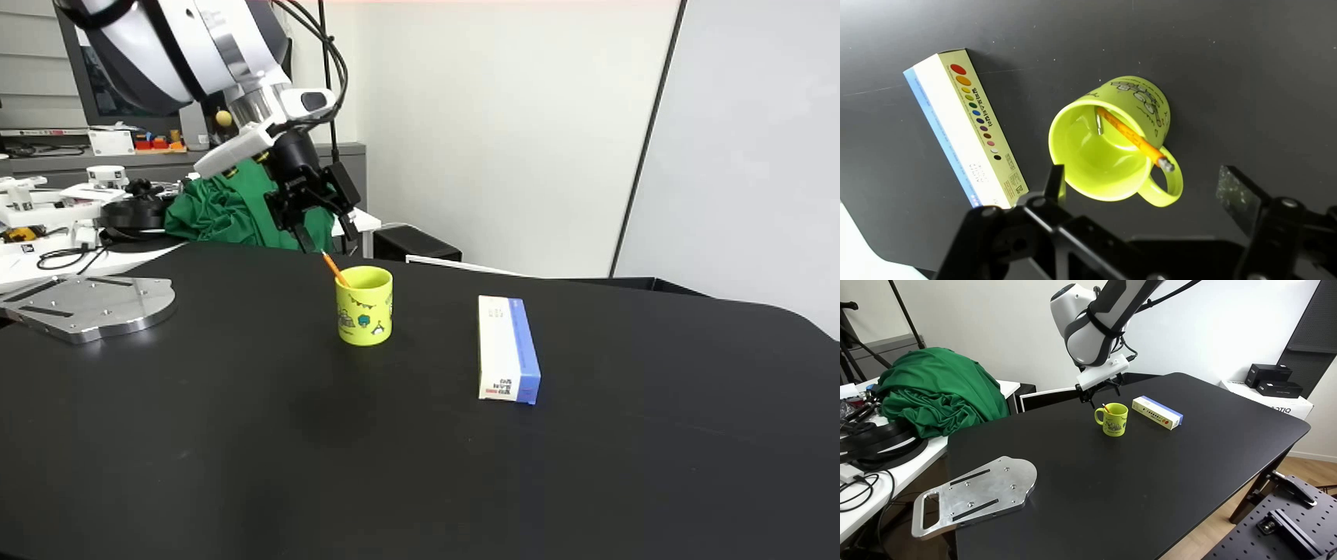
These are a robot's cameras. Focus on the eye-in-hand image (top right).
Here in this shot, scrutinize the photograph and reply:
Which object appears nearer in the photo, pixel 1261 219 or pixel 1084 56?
pixel 1261 219

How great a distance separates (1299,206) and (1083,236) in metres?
0.09

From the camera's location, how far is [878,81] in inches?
17.67

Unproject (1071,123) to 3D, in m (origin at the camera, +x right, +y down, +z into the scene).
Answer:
(-0.017, -0.016, 0.250)

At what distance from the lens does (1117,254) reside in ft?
0.26

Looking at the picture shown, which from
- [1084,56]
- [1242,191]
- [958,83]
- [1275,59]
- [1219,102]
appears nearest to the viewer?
[1242,191]

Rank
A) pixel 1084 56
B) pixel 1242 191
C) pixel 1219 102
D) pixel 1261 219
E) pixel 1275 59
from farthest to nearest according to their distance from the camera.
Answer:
pixel 1084 56 > pixel 1219 102 > pixel 1275 59 > pixel 1242 191 > pixel 1261 219

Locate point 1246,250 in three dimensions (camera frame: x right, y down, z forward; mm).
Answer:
(44, 30, 80)

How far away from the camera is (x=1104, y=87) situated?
9.59 inches

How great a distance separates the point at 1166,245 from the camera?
0.305 ft

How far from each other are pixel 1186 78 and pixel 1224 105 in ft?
0.14

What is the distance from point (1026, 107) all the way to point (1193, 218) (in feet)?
0.78

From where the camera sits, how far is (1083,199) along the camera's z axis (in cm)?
38.0

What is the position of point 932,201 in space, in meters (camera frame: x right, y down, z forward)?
(-0.292, 0.111, 0.528)

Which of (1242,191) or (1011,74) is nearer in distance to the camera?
(1242,191)

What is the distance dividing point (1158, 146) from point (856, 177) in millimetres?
673

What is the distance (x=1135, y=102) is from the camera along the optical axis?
22.2 centimetres

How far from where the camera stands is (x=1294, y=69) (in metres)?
0.23

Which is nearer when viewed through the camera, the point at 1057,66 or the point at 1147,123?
the point at 1147,123

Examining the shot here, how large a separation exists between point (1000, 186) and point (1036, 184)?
0.05 meters

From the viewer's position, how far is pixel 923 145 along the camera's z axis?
1.546 feet

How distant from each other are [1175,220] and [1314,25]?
228 mm

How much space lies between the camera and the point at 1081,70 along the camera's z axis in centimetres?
30.6
